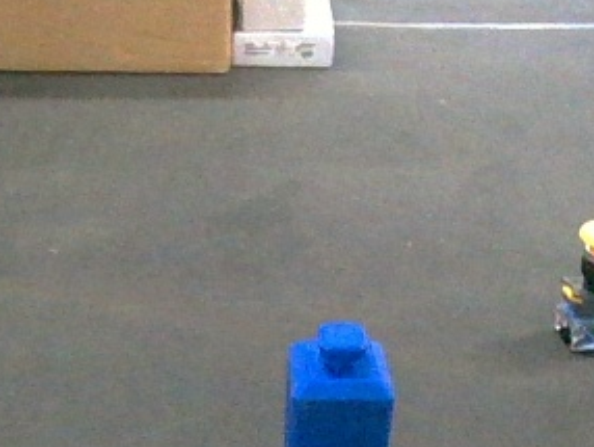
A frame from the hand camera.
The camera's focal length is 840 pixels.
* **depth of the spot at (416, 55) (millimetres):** 1317
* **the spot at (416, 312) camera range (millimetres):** 584
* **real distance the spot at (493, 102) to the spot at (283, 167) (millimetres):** 362
